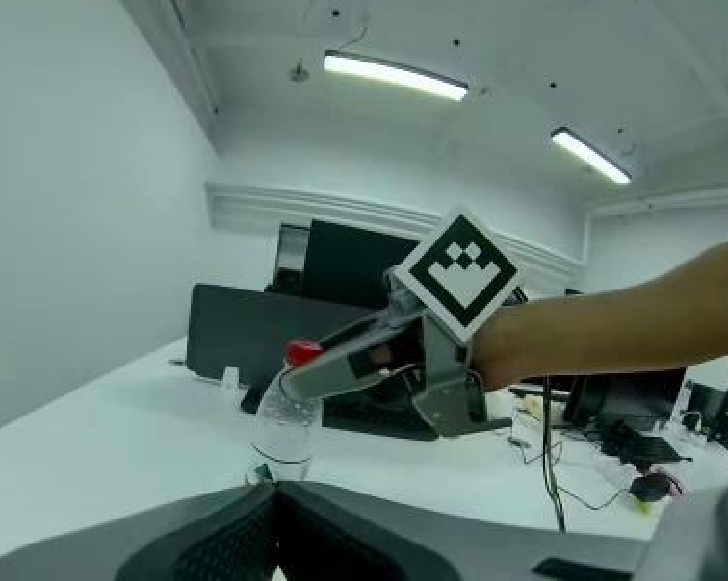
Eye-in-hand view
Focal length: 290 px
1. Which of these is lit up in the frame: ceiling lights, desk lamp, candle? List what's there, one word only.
lights
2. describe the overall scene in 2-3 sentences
An indoor workspace with a white desk, white walls and long ceiling lights. A forearm comes in from the right, with a grey gripper carrying a black and white square marker next to a clear bottle. Dark screens, a keyboard and loose cables are on the desk, and the camera's own gripper jaws show along the bottom edge.
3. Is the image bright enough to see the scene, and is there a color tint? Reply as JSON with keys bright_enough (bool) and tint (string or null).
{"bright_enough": true, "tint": "greenish"}
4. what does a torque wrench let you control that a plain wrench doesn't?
How tightly a fastener is turned
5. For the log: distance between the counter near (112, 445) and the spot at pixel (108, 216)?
1551 mm.
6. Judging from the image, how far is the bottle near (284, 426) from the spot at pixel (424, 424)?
533 mm.
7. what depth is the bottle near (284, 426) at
220 mm.
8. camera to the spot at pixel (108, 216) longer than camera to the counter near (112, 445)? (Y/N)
Y.
